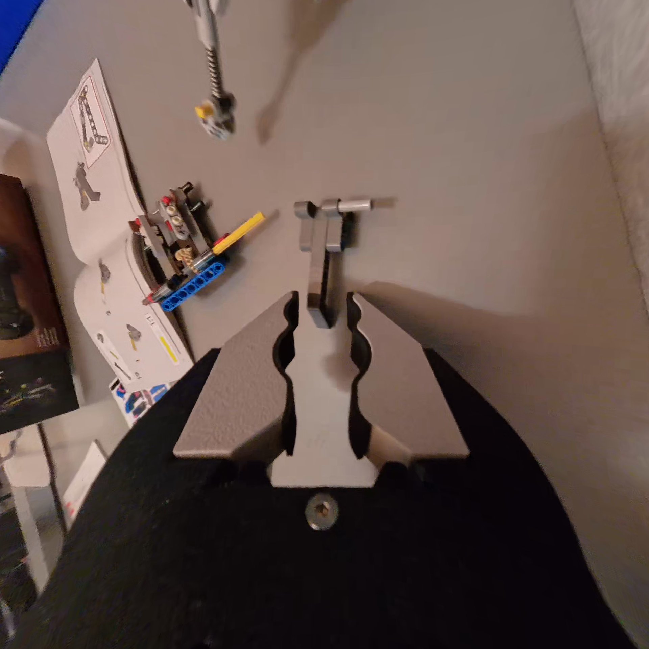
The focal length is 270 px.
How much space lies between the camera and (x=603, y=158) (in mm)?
104

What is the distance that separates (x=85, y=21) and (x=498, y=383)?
40.2cm

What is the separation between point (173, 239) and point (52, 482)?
41.6 cm

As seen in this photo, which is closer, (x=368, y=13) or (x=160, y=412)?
(x=160, y=412)

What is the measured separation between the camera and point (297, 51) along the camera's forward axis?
15.0 centimetres

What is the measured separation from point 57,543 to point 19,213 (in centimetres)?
43.4

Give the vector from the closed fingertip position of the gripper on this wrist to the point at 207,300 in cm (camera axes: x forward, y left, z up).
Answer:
(5.0, 8.7, 0.3)

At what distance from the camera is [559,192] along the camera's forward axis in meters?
0.111

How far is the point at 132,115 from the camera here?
21.2 cm

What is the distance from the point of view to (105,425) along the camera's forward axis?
28.9cm

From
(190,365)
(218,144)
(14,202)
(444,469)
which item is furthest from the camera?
(14,202)

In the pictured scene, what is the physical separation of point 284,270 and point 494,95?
0.423ft

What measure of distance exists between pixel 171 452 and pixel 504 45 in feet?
0.618

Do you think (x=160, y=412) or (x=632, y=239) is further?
(x=632, y=239)

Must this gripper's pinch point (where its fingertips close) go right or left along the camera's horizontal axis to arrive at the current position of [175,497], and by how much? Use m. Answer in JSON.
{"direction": "left", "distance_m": 0.030}

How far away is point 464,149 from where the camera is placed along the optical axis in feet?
0.404

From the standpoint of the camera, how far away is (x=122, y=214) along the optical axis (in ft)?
0.734

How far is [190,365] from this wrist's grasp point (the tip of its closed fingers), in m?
0.133

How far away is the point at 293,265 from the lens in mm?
168

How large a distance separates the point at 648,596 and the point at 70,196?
464 millimetres

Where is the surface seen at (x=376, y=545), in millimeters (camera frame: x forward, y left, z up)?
(46, -9, -37)

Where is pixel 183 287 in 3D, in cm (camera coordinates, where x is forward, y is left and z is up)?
(17.7, 9.2, 2.4)

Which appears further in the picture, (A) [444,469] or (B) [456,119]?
(B) [456,119]

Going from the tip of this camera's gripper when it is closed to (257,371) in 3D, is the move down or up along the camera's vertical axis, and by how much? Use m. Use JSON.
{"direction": "down", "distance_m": 0.029}

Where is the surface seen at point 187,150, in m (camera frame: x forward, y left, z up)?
(0.193, 0.097, 0.123)

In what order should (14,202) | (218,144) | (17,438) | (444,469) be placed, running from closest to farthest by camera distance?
1. (444,469)
2. (218,144)
3. (14,202)
4. (17,438)

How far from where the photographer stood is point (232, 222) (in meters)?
0.184
